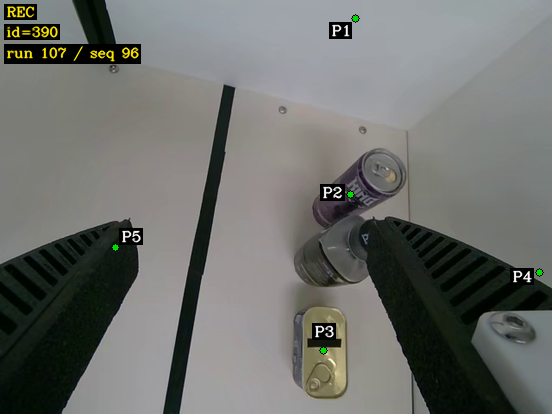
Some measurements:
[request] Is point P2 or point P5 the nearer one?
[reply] Point P5
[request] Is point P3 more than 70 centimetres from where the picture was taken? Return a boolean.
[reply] False
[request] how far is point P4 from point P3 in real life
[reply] 23.8 centimetres
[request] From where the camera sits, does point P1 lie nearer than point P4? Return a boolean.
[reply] False
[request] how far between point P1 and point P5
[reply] 41.0 centimetres
